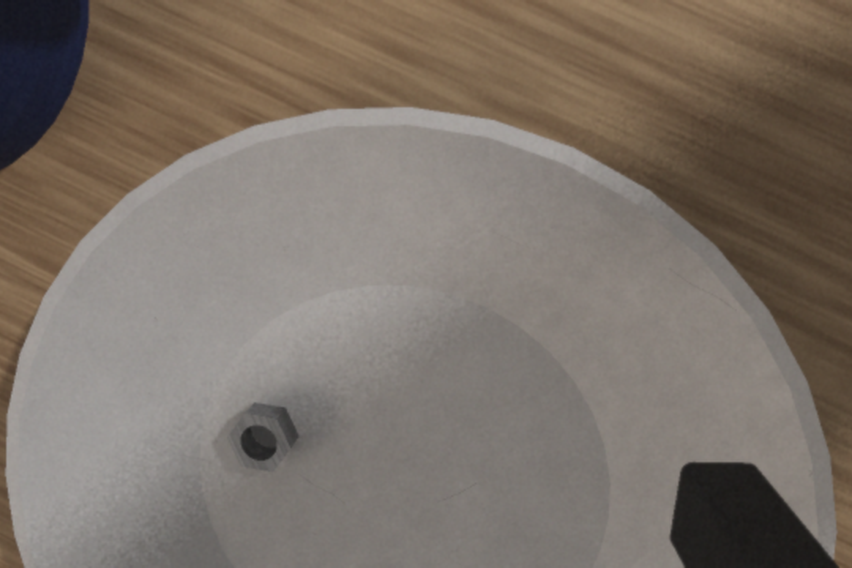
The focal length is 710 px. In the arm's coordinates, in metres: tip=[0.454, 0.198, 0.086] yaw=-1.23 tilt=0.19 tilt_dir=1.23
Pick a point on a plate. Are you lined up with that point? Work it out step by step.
Plate: pixel (399, 358)
Spot straight below the gripper: (387, 373)
Gap right in the picture: about 0.004 m
Gap up in the picture: about 0.004 m
Picture right, in the arm's axes = (cos(yaw), sin(yaw)) = (cos(-1.23), sin(-1.23)) = (0.334, -0.942)
Picture up, in the arm's axes = (-sin(yaw), cos(yaw)) = (0.942, 0.334)
Move = gap right * picture right + gap up * picture up = 0.004 * (0.334, -0.942) + 0.004 * (0.942, 0.334) = (0.005, -0.002) m
Goal = tip + move = (0.454, 0.198) + (0.005, -0.002) = (0.459, 0.196) m
Distance to move = sqrt(0.005^2 + (-0.002)^2) = 0.005 m
Lined up (within 0.02 m)? 0.005 < 0.02, so yes
